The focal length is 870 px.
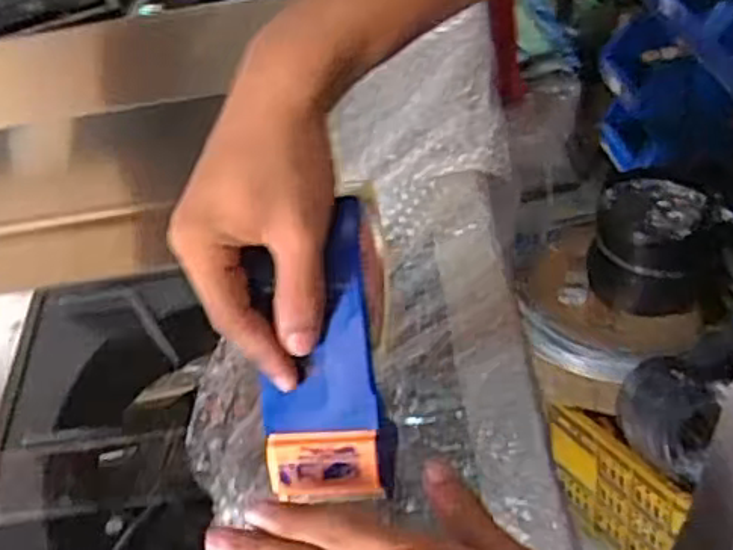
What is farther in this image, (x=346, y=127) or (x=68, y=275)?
(x=68, y=275)

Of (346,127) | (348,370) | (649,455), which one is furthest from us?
(649,455)

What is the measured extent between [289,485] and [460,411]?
118mm

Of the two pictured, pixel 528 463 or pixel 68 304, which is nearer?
pixel 528 463

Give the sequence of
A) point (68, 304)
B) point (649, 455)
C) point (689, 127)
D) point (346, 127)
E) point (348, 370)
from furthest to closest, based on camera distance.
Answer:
point (689, 127)
point (649, 455)
point (68, 304)
point (346, 127)
point (348, 370)

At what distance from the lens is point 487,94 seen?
0.627 m

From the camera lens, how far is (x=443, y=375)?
534mm

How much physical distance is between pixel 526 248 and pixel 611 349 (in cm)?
25.4

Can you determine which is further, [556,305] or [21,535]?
[556,305]

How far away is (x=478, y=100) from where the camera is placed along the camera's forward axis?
62.6cm

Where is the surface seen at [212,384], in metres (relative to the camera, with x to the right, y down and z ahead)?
(-0.094, 0.067, 0.529)

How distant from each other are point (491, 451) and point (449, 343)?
83mm

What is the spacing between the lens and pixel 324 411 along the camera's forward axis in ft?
1.443

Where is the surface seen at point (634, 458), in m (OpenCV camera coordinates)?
(0.400, 0.275, 1.302)

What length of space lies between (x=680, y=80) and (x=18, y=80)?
1.482 m

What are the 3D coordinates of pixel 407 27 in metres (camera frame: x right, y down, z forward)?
(0.020, -0.121, 0.426)

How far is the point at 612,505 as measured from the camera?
1420mm

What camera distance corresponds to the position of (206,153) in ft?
1.393

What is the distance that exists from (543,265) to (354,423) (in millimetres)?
1122

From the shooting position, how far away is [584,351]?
4.572 feet

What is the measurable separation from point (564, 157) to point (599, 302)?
790 mm

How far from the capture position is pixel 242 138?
42.0cm

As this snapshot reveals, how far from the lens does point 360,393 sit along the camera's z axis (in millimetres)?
435
